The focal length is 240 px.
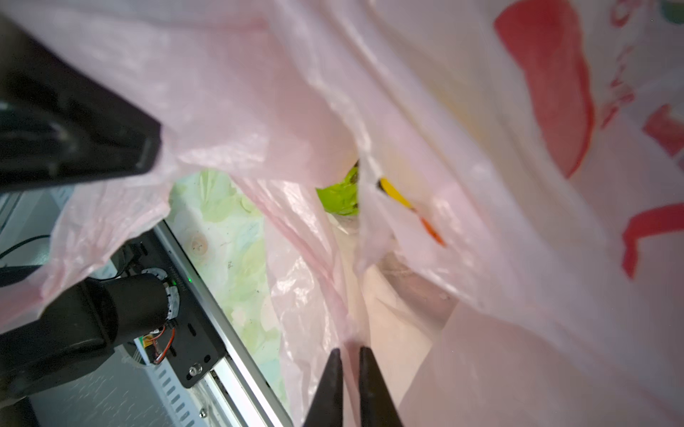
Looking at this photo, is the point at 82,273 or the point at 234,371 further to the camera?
the point at 234,371

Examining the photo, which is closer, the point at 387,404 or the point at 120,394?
the point at 387,404

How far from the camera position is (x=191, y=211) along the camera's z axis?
11.13 inches

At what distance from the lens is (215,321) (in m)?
0.28

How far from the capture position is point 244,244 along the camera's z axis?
26.3 cm

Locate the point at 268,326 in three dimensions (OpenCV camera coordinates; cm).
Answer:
(-8.4, 10.3, 25.6)

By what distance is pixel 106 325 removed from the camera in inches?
8.65

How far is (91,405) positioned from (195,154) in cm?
49.0

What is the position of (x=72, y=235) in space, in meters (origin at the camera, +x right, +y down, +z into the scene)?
(-0.105, 0.004, 0.092)

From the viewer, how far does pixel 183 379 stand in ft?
0.91

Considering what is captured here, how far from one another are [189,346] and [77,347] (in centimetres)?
9.9

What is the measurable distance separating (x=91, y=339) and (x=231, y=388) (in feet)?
0.45

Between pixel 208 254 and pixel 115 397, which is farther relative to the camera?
pixel 115 397

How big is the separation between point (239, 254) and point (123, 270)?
0.509 feet

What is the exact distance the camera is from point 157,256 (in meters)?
0.28

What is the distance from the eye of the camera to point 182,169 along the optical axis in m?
0.06

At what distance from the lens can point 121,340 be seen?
23.0cm
